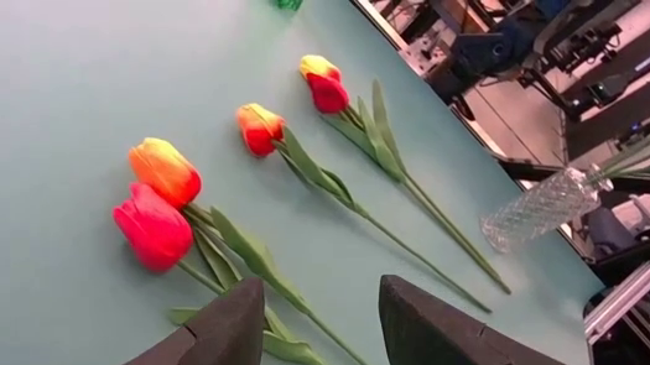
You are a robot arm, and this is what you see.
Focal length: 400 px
A puck slides from the orange tulip @ <165, 171> horizontally toward the right border of the image. Will it go over the image's central vertical line?
Answer: Yes.
From the camera's point of view, which way should the gripper move to reach the orange tulip @ <165, 171>, left or right?
Answer: Left.
